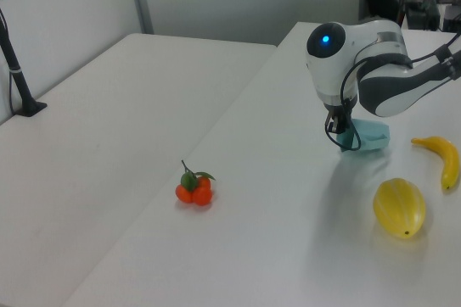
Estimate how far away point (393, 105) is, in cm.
88.0
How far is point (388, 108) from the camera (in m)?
0.884
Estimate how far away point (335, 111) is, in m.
1.078
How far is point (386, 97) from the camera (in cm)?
87.1
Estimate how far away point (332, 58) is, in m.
0.884
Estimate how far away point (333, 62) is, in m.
0.891
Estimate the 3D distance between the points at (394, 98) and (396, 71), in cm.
4.6
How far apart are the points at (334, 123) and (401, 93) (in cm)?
26.3
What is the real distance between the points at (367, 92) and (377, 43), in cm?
8.7
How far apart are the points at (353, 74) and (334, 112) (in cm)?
12.5
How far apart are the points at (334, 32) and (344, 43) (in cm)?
2.7
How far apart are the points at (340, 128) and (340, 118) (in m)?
0.026
